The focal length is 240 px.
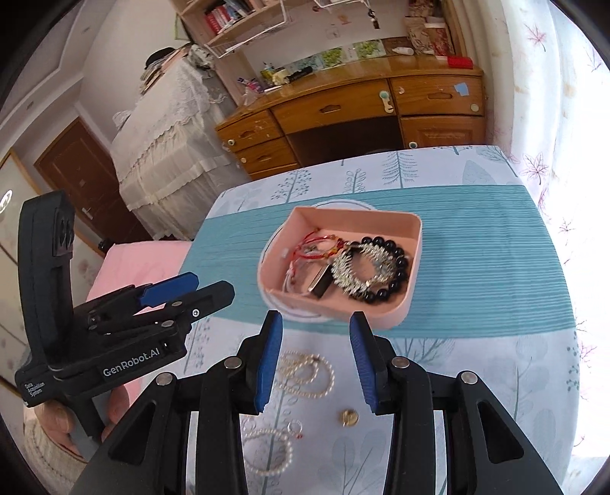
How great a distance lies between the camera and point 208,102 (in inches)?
37.65

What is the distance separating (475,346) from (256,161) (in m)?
1.20

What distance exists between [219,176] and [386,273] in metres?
1.20

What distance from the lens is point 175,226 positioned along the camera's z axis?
65.72 inches

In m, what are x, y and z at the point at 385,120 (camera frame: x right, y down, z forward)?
(0.269, -0.546, 0.757)

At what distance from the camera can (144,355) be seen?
0.280ft

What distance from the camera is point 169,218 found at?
1580 millimetres

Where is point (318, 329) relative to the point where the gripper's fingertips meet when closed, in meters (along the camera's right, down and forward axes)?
(0.002, 0.043, 0.138)

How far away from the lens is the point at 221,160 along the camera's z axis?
44.93 inches

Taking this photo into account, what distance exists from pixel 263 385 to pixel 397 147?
1.03 metres

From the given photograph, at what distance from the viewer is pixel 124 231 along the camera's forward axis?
2.38 meters

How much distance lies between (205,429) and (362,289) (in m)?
0.22

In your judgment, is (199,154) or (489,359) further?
(199,154)

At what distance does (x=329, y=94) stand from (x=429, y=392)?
3.060 ft

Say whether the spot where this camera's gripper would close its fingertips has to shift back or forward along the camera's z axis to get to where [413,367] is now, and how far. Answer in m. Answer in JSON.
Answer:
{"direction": "back", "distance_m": 0.056}

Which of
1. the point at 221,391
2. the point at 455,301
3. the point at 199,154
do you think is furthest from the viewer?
the point at 199,154

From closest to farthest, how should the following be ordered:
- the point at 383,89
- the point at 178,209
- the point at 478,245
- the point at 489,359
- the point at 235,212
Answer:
the point at 489,359 < the point at 478,245 < the point at 235,212 < the point at 383,89 < the point at 178,209

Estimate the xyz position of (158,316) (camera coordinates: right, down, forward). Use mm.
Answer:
(-91, 31, 112)

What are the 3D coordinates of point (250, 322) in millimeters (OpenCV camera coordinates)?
(-90, 83, 310)

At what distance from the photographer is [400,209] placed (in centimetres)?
31.9

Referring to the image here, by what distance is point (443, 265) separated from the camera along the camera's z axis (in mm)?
248

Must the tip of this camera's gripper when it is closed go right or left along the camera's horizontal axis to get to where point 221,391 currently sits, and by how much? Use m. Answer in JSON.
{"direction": "left", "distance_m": 0.031}

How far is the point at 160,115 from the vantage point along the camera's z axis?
3.246 feet

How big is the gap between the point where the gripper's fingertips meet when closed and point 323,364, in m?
0.13

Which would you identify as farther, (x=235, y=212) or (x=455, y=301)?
(x=235, y=212)

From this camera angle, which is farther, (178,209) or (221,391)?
(178,209)

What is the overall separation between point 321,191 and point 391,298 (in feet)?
0.81
